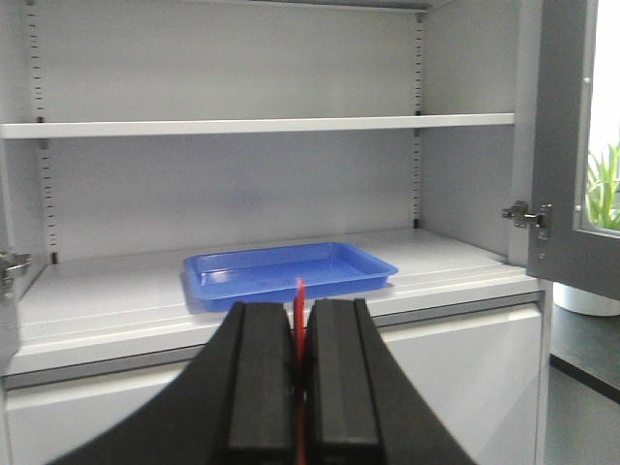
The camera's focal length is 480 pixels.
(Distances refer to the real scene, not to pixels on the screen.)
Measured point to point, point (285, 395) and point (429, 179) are 1156 mm apart.
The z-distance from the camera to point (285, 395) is 80 mm.
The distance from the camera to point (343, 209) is 1174 mm.
